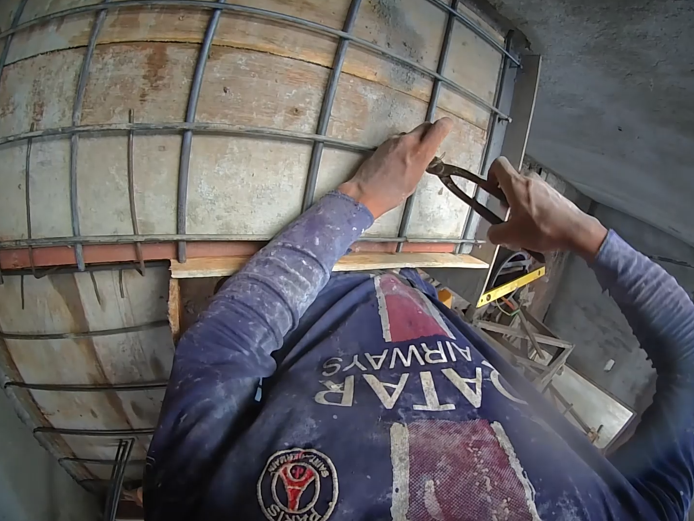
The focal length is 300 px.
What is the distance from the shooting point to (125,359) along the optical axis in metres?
0.424

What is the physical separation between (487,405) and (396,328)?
12.3cm

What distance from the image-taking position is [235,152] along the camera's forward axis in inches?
12.27

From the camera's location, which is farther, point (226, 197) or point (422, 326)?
point (226, 197)

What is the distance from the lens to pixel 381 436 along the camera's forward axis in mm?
164

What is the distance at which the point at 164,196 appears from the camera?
29.0cm

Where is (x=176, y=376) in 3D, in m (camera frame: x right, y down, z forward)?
(-0.151, 0.100, 0.215)

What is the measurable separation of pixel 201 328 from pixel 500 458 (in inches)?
10.38

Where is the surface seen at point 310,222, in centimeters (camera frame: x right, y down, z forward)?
(-4.1, -4.2, 33.0)

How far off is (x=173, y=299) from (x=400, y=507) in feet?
0.922

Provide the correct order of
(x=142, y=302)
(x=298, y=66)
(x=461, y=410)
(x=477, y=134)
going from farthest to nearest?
1. (x=477, y=134)
2. (x=142, y=302)
3. (x=298, y=66)
4. (x=461, y=410)

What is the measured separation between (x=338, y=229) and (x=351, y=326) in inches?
4.12

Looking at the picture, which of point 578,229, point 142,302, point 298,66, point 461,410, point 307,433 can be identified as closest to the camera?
point 307,433

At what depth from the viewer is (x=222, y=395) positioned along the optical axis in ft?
0.685

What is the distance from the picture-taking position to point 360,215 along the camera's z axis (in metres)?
0.335

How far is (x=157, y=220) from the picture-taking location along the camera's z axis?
29.6cm

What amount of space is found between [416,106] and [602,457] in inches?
18.98

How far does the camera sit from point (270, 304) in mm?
280

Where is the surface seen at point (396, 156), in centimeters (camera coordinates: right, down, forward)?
(5.6, -12.2, 33.4)

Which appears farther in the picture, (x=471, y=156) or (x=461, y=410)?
(x=471, y=156)

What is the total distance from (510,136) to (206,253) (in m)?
0.594

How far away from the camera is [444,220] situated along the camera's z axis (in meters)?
0.525

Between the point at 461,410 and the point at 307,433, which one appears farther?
the point at 461,410
